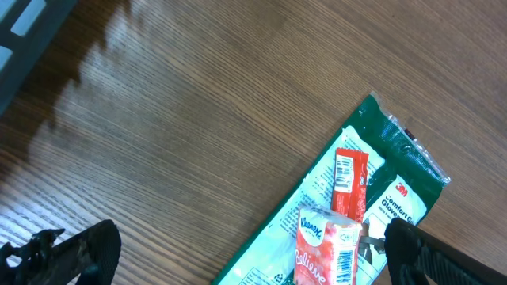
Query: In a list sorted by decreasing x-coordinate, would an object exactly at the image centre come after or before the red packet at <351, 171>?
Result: after
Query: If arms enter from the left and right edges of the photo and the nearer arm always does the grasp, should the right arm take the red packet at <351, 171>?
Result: yes
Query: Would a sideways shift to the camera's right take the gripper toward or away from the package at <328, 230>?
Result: toward
